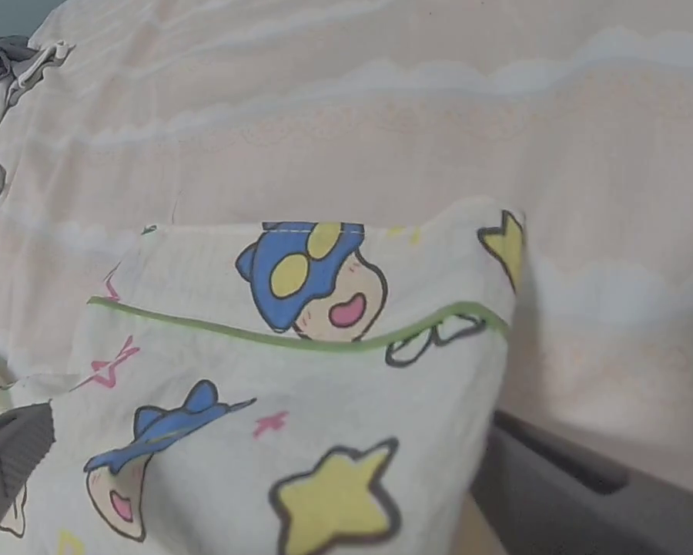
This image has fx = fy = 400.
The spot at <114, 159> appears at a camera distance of 21cm.
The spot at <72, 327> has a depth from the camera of 16cm.
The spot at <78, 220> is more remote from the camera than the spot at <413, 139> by 6cm.
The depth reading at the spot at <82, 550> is 9cm.
